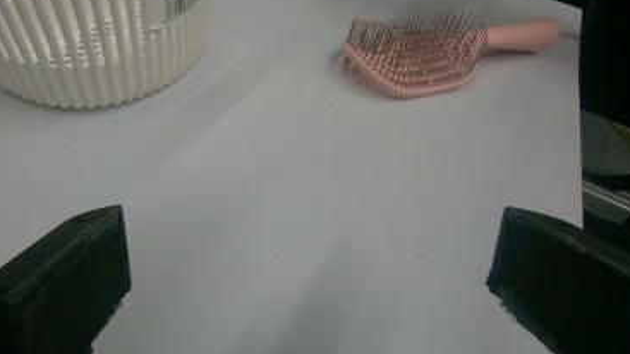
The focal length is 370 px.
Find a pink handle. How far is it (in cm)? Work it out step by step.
Pixel: (529, 35)
Edges: (522, 23), (522, 50)
Span in the image = 50 - 23 = 27 px
Real span ≈ 2.3 cm
Depth = focal length * real span / span in the image = 370 * 2.3 / 27 = 31.5 cm
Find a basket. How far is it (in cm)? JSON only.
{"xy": [78, 47], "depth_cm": 18.8}
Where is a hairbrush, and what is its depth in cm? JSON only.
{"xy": [416, 52], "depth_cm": 30.4}
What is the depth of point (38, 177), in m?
0.19
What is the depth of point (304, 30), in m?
0.33
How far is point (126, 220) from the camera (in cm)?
18.2
